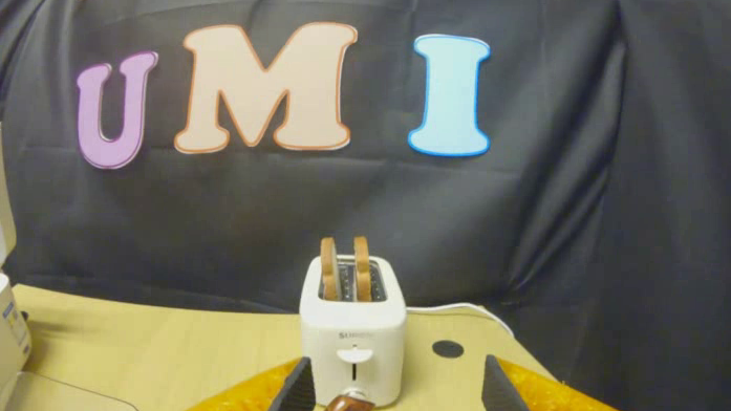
> For this image, determine the depth of the spot at pixel (659,349).
Options: 0.437 meters | 0.304 meters
0.437 meters
> What's the distance to the spot at pixel (610,399) from the camera position?
Options: 0.518 meters | 0.138 meters | 0.267 meters
0.518 meters
> How far from the camera would you say the spot at pixel (340,176) is?
Options: 1.202 meters | 2.124 meters | 0.385 meters | 0.680 meters
0.680 meters
> The spot at pixel (159,92) vs the spot at pixel (356,391): is the first one farther from the camera?
Options: No | Yes
Yes
